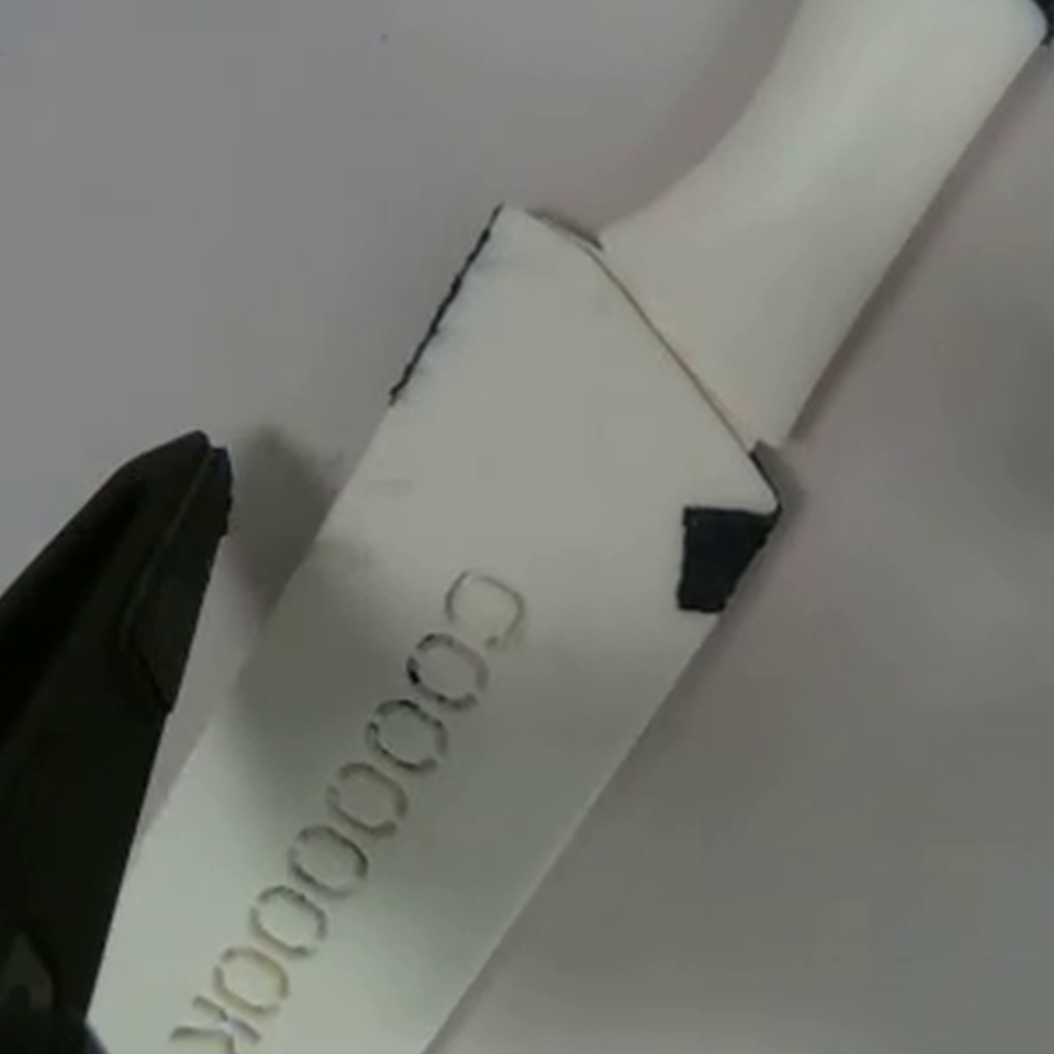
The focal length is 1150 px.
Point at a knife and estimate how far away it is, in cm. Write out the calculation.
Position in the image: (544, 530)
Edge pixels: (414, 355), (756, 555)
Size in pixels = sqrt((756 - 414)**2 + (555 - 355)**2) = 396 px
True size ~ 4.3 cm
Depth = focal length * true size / size in pixels = 1150 * 4.3 / 396 = 12.5 cm
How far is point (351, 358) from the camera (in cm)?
13.4
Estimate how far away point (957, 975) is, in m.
0.145
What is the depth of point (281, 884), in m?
0.138
